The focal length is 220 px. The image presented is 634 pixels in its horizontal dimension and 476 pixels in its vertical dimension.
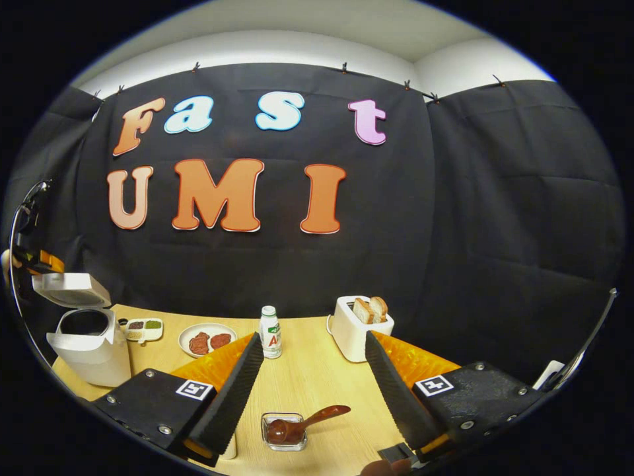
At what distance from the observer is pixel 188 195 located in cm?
69.5

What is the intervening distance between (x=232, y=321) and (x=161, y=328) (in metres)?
0.284

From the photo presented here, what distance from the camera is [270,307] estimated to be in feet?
1.653

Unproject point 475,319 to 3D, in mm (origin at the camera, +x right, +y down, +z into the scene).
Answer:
(622, 354, 594)

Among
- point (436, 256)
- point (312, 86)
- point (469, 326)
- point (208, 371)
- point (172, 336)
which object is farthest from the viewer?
point (436, 256)

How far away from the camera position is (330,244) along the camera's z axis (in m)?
0.865

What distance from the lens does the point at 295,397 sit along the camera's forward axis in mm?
346

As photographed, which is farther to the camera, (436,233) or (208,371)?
(436,233)

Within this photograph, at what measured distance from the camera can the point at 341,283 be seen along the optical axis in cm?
90.7

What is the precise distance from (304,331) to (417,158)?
0.999 m

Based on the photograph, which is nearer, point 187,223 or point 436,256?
point 187,223

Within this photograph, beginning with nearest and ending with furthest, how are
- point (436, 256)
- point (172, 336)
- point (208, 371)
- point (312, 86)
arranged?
point (208, 371), point (172, 336), point (312, 86), point (436, 256)

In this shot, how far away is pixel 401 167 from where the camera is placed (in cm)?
88.7

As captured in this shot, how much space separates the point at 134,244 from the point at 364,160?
1.099 m

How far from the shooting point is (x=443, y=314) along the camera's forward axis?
2.487ft

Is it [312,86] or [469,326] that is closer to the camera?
[469,326]

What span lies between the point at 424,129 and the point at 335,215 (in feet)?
2.428

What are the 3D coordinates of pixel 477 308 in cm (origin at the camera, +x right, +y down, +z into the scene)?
(62.6, 30.3, 60.4)

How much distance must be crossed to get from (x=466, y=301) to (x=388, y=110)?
41.89 inches

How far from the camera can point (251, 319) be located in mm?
738

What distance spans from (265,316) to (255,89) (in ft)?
3.184

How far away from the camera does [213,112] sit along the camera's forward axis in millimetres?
648

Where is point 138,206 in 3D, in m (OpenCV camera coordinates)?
(-0.753, -0.157, 0.649)
